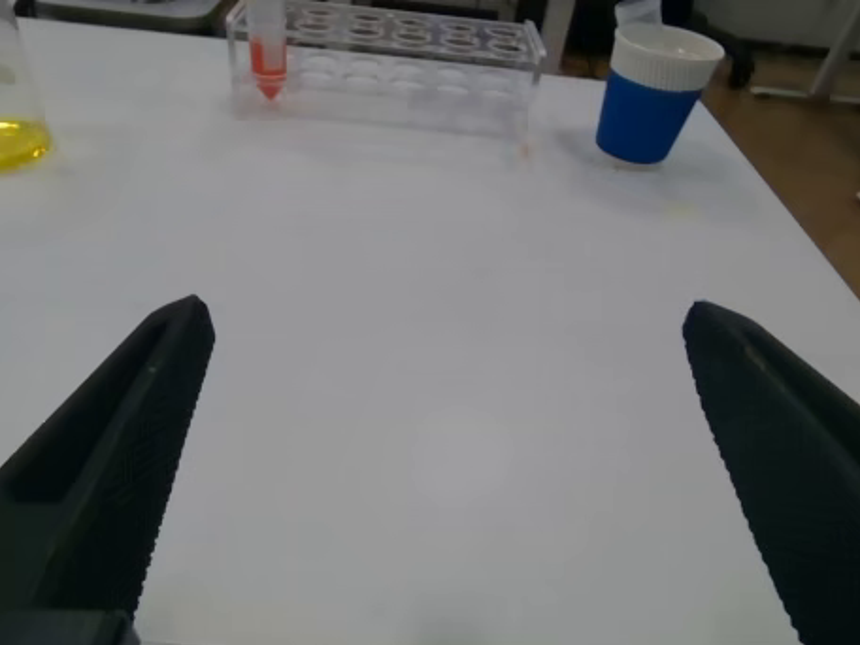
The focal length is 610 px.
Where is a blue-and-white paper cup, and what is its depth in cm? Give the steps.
Location: (664, 57)
Endpoints: (605, 86), (694, 102)
Size in the image = √((694 - 605)² + (102 - 86)²) = 90 px
Real size ≈ 6.5 cm
Distance = focal length × real size / size in the image = 610 × 6.5 / 90 = 44.1 cm
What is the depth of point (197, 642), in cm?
21.2
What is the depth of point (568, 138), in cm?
52.2
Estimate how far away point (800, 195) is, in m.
2.051
